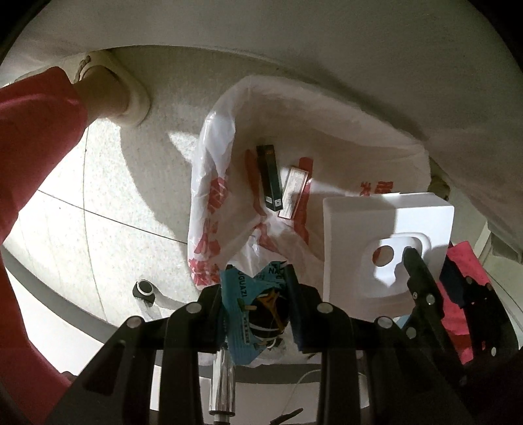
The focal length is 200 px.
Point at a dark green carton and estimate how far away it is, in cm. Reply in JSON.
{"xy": [270, 178], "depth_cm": 33.8}
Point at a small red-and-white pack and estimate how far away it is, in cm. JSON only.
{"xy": [293, 193], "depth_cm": 36.3}
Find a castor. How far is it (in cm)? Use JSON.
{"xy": [144, 288], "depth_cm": 43.5}
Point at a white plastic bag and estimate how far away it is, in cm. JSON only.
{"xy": [216, 203], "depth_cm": 18.6}
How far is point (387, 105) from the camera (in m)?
0.11
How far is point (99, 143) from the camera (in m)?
0.31
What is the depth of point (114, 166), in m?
0.34
